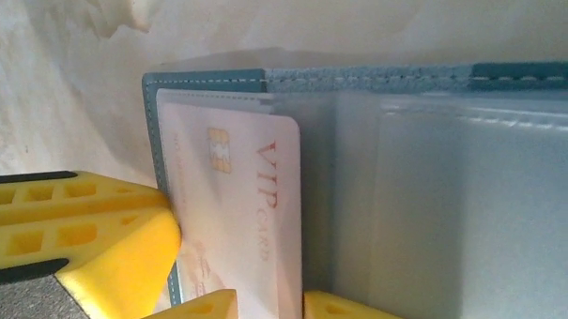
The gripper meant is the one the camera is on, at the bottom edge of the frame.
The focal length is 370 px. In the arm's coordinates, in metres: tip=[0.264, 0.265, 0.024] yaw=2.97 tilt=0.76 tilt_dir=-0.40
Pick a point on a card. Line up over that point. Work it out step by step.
Card: at (240, 212)
Spot straight below the gripper: (270, 308)
Gap right in the picture ≈ -0.010 m
Gap up in the picture ≈ 0.024 m
Picture right, in the arm's axes = (cos(yaw), sin(yaw)) = (cos(2.97), sin(2.97)) = (-0.985, 0.171)
Picture up, in the arm's axes = (-sin(yaw), cos(yaw)) = (-0.171, -0.985)
Move = gap right × picture right + gap up × picture up = -0.010 × (-0.985, 0.171) + 0.024 × (-0.171, -0.985) = (0.006, -0.025) m
New position = tip + move = (0.264, 0.265) + (0.006, -0.025) = (0.270, 0.240) m
Length of the move = √(0.006² + (-0.025)²) = 0.026 m
Lined up before moving (within 0.02 m)? 0.026 ≥ 0.02, so no
